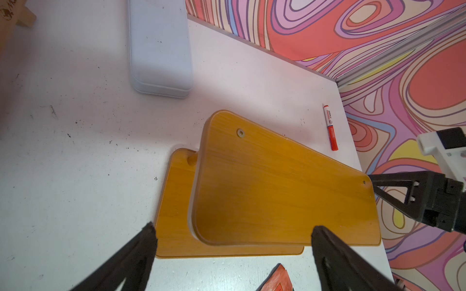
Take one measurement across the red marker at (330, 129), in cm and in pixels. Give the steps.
Real size ≈ 14.5 cm
Edge pixels: (326, 105), (335, 150)
Size in pixels = √((335 - 326)² + (150 - 105)²) = 46 px
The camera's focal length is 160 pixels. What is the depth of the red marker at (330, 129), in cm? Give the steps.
Depth = focal length · real size / size in pixels = 160 · 14.5 / 46 = 50.4 cm
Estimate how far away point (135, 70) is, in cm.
22.0
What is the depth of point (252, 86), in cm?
38.3
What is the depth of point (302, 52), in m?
0.527
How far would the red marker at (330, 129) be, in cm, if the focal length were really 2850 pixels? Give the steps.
Depth = focal length · real size / size in pixels = 2850 · 14.5 / 46 = 898.4 cm
